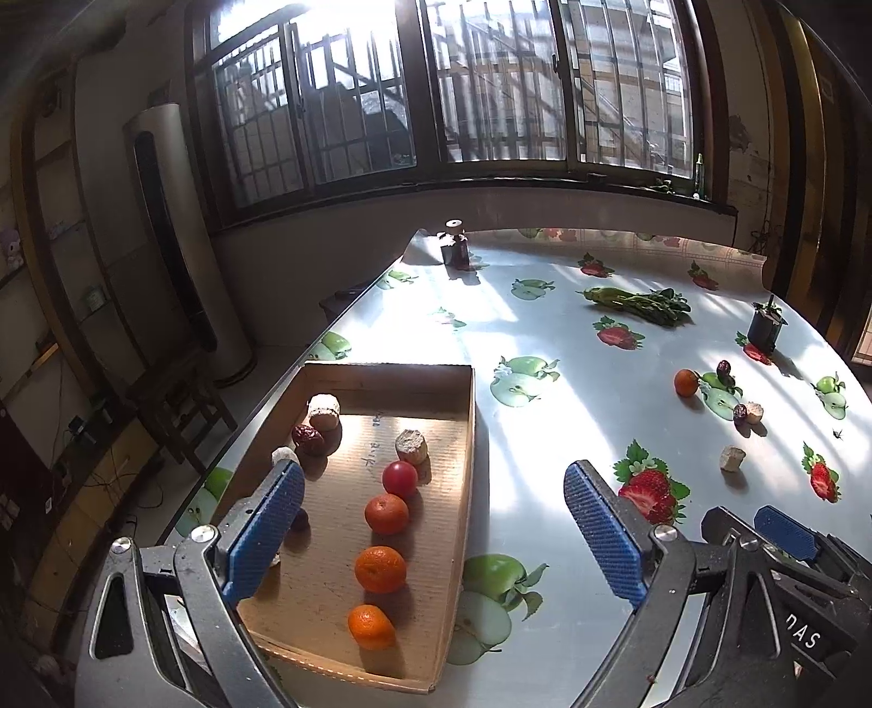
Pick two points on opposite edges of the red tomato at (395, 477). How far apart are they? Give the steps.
Physical size ≈ 2.9 cm
Endpoints: (382, 476), (417, 481)
Size in the image = √((417 - 382)² + (481 - 476)²) = 35 px
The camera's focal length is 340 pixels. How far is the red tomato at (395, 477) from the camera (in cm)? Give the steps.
Distance = focal length × physical size / size in the image = 340 × 2.9 / 35 = 28.2 cm
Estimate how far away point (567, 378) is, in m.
0.369
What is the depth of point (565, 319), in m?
0.473
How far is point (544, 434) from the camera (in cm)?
31.0
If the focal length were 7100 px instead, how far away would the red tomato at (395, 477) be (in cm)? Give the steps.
Distance = focal length × physical size / size in the image = 7100 × 2.9 / 35 = 588.3 cm
